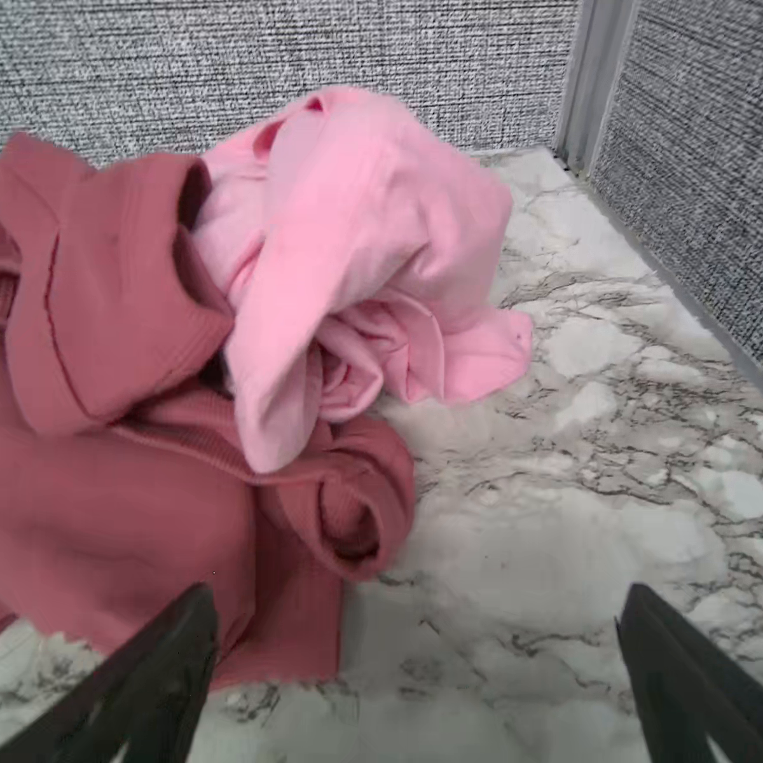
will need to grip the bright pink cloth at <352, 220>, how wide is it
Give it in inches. 4
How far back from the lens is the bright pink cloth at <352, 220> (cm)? 12
